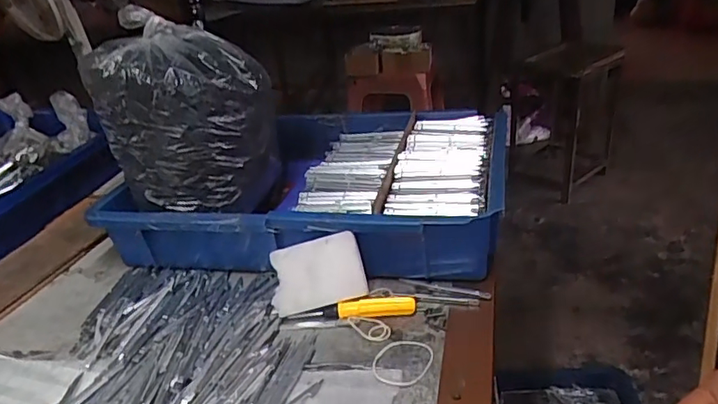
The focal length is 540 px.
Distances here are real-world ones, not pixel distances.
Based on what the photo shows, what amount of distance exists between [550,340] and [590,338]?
0.277 ft

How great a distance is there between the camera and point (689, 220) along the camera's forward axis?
1517 mm

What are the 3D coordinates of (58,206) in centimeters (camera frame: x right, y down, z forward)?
(-40.5, 0.6, 73.7)

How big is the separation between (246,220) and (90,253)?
227 mm

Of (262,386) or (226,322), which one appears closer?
(262,386)

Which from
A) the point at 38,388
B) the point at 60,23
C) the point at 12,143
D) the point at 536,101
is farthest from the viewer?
the point at 536,101

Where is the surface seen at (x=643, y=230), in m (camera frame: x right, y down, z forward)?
(0.780, 0.079, 1.490)

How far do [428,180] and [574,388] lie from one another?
744 millimetres

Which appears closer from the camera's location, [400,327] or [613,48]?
[400,327]

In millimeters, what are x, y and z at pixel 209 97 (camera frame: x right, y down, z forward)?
(-146, -103, 532)

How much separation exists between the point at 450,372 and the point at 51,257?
0.462m

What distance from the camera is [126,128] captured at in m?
0.537

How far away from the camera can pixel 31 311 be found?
55.2 cm

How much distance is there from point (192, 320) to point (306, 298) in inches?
4.09

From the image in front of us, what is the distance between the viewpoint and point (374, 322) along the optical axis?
480 millimetres

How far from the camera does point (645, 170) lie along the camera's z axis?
1.704 m

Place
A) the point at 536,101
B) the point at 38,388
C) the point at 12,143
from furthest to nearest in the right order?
1. the point at 536,101
2. the point at 12,143
3. the point at 38,388

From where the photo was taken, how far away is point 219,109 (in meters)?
0.542

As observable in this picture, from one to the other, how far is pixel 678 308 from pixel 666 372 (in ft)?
0.678

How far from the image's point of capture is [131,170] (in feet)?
1.841

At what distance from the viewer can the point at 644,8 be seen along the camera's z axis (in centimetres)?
234.9

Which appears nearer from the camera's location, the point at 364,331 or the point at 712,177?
the point at 364,331

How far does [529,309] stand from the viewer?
1343 mm
